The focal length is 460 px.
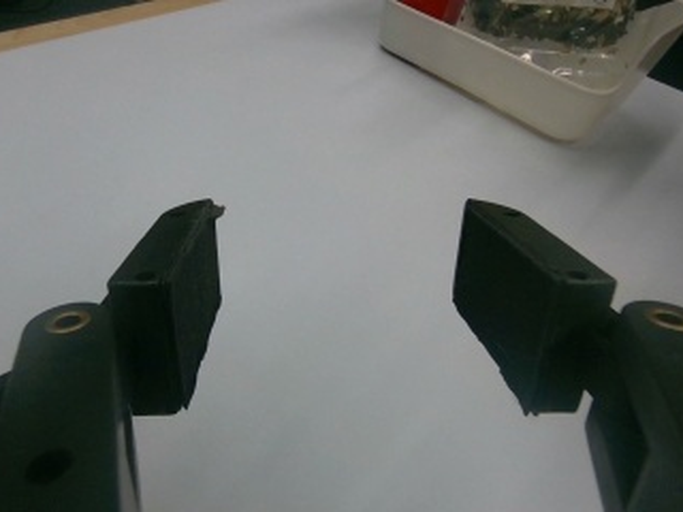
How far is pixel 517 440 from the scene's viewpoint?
216 mm

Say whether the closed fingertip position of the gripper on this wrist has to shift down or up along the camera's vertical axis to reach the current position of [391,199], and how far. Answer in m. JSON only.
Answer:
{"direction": "up", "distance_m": 0.033}

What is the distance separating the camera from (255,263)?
0.833ft

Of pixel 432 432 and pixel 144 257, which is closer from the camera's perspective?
pixel 144 257

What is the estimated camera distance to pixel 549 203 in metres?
0.341

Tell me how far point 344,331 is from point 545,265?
0.527 ft

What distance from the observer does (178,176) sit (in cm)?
29.0

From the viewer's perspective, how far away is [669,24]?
1.346 feet

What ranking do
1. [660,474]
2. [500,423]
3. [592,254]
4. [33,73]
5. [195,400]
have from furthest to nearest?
[33,73] > [592,254] > [500,423] > [195,400] > [660,474]

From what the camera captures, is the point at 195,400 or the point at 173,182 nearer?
the point at 195,400

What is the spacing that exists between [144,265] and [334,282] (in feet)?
0.595

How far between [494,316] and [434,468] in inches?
5.13

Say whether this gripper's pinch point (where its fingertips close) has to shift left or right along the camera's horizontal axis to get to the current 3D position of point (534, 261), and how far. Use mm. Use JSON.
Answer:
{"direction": "right", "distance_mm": 37}

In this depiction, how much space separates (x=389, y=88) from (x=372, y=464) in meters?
0.323

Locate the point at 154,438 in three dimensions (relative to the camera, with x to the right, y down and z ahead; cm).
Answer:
(-7.6, 7.5, 18.4)

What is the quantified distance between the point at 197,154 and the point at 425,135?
0.178m

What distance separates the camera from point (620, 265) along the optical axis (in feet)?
1.017

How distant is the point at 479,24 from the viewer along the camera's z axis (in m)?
0.412

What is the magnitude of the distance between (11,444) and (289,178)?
26.8 centimetres

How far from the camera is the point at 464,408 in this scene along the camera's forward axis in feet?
0.721

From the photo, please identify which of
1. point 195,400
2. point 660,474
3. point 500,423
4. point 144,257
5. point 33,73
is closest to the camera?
point 660,474

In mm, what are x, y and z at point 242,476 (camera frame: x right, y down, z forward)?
(-39, 87, 180)

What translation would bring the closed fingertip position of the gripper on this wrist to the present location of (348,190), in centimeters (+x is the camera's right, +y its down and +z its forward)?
(0.7, -3.9, 20.3)

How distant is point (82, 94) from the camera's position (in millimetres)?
330

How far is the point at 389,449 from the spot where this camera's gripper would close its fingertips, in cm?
12.9

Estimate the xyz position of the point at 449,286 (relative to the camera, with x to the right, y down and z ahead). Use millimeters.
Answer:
(61, 18, 270)

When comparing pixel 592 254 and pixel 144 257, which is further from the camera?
pixel 592 254
